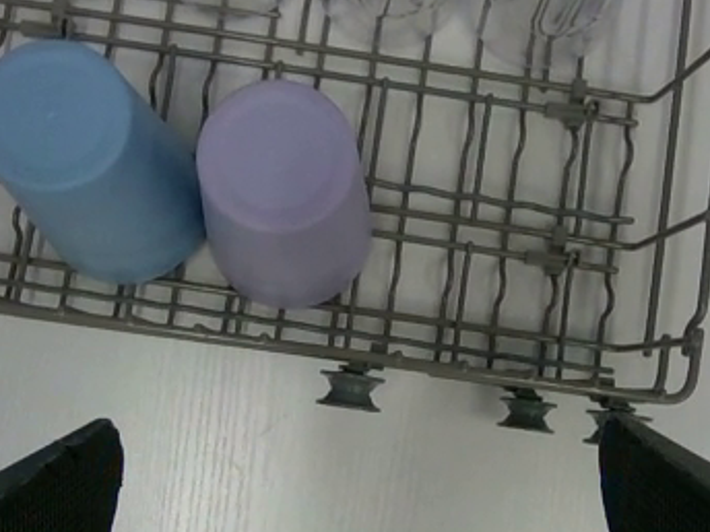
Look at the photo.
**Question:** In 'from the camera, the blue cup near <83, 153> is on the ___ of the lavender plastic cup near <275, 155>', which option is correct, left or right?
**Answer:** Left

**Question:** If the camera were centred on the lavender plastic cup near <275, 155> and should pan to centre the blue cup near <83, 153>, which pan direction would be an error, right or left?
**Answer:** Right

